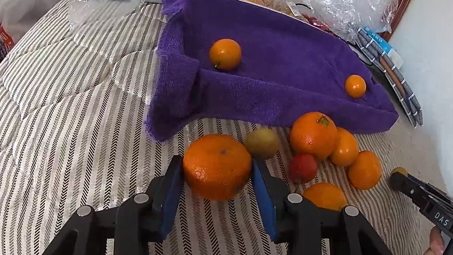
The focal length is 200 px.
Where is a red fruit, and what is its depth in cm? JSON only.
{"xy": [302, 168], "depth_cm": 12.9}
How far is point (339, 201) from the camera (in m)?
0.100
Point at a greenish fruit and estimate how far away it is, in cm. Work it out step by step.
Position in the image: (262, 142)
Edge pixels: (255, 129), (270, 158)
Apparent span = √((270 − 255)² + (158 − 129)²) = 33 px
Actual span ≈ 2.4 cm
Distance = focal length × actual span / apparent span = 200 × 2.4 / 33 = 14.5 cm
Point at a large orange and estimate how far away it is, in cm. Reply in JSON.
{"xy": [217, 166], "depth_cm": 10.1}
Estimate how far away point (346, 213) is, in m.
0.062
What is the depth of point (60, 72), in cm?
14.5
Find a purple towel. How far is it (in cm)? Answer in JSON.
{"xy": [269, 67], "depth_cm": 22.5}
